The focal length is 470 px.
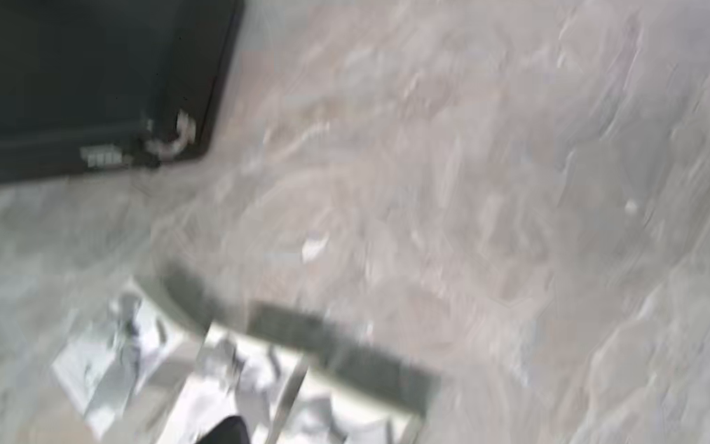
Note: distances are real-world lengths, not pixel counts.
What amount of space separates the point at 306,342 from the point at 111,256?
202 mm

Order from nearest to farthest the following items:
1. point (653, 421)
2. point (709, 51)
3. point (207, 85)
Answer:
1. point (653, 421)
2. point (709, 51)
3. point (207, 85)

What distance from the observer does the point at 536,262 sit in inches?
13.10

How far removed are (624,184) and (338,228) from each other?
232 mm

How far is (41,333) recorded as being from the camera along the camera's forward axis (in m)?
0.469

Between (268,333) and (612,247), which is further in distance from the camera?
(268,333)

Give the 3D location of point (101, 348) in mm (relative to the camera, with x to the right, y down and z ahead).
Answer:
(-164, 78, 387)

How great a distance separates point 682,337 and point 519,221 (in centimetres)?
13.4

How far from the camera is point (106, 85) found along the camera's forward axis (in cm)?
46.9

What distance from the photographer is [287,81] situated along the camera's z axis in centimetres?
49.0

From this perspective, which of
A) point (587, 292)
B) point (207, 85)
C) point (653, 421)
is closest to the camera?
point (653, 421)

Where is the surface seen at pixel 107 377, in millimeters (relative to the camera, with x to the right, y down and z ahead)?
(-153, 92, 371)

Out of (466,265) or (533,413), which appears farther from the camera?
(466,265)

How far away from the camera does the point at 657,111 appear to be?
33.8cm

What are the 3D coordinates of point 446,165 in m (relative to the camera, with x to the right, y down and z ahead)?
(0.079, -0.044, 0.391)

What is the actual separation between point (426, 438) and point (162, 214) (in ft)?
0.973

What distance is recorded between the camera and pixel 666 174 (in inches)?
12.53

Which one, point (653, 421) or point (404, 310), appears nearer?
point (653, 421)

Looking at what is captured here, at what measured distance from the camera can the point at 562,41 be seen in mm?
397

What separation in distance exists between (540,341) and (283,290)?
0.200m

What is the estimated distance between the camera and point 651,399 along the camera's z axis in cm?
27.4

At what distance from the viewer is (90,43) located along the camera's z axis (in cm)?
50.0

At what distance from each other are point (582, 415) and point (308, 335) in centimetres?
20.1
